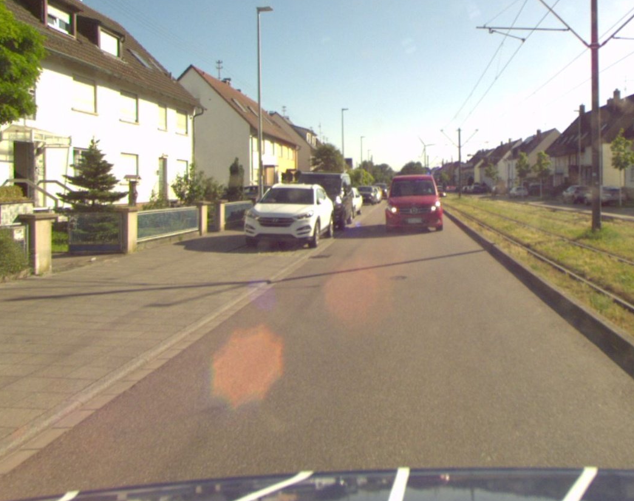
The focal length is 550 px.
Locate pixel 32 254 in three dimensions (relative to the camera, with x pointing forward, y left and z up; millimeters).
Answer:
(9948, 4491, -7)

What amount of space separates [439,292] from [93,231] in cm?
871

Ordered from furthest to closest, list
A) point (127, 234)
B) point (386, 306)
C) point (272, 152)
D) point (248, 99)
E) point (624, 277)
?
1. point (248, 99)
2. point (272, 152)
3. point (127, 234)
4. point (624, 277)
5. point (386, 306)

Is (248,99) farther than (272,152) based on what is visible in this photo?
Yes

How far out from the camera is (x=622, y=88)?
62.0m

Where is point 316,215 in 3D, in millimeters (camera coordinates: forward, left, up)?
(14531, -118, 954)

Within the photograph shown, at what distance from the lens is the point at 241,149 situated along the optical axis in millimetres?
43594

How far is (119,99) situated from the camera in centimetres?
2413

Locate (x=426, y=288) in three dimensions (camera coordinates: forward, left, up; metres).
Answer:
(8.65, -1.80, -0.59)

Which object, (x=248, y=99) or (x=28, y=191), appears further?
(x=248, y=99)

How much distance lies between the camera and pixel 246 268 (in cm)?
1191

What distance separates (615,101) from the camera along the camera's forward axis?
62.8 metres

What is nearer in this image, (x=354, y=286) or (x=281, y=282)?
(x=354, y=286)

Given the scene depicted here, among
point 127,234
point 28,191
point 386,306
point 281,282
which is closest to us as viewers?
point 386,306

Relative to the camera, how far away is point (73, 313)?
26.4 feet

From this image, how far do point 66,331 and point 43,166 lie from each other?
14.4 meters

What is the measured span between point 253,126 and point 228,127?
1.97 metres

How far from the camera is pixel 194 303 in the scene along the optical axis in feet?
28.0

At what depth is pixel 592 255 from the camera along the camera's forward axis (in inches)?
436

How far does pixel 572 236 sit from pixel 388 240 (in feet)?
17.9

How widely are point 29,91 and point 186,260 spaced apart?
15.9 ft

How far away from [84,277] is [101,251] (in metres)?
2.25

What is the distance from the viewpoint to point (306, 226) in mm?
14068
